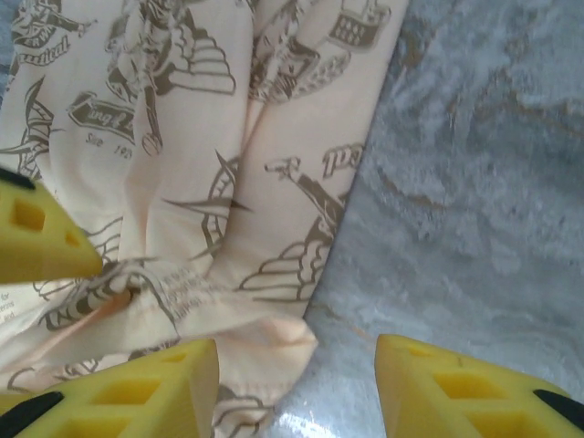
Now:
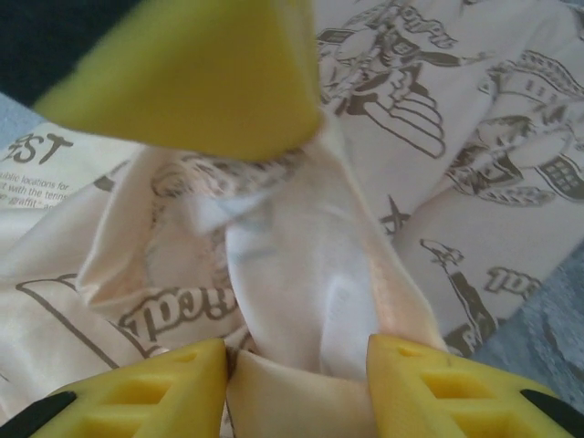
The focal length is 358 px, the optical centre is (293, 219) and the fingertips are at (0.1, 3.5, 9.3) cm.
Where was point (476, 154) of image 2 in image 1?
[268, 64]
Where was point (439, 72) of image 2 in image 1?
[205, 6]
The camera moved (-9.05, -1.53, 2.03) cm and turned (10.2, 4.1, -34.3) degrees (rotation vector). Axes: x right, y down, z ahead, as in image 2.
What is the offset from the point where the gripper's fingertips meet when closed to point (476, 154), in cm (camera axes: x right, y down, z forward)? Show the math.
Match in image 1: (268, 64)
Lens distortion: small
Without the rotation = (268, 64) rotated by (-10.2, -4.1, 34.3) degrees = (314, 136)
Shift in x = 314 - 476 = -162 px
Pixels from centre = 314 - 293 = 21 px
Depth = (focal length * move right - pixels from centre * move ahead) / shift = (358 * (-9.05) - 21 * 2.03) / (-162) = (-3239.9 - 42.63) / (-162) = -3282.53 / (-162) = 20.3 cm
Right of the camera ≈ 10.6 cm
Down from the camera ≈ -3.7 cm
From the fingertips = (right, down, depth) - fingertips = (10.6, -3.7, 20.3) - (0.1, 3.5, 9.3) = (10.5, -7.2, 11.0) cm
Would closing now pinch that exact spot? no
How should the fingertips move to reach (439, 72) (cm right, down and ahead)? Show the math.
Match in image 1: (205, 6)
Lens distortion: small
Without the rotation = (205, 6) rotated by (-10.2, -4.1, 34.3) degrees = (296, 63)
Shift in x = 296 - 439 = -143 px
Pixels from centre = 296 - 293 = 3 px
Depth = (focal length * move right - pixels from centre * move ahead) / shift = (358 * (-9.05) - 3 * 2.03) / (-143) = (-3239.9 - 6.09) / (-143) = -3245.99 / (-143) = 22.7 cm
Right of the camera ≈ 9.4 cm
Down from the camera ≈ -9.4 cm
From the fingertips = (right, down, depth) - fingertips = (9.4, -9.4, 22.7) - (0.1, 3.5, 9.3) = (9.3, -12.9, 13.4) cm
Would closing now pinch that exact spot? no
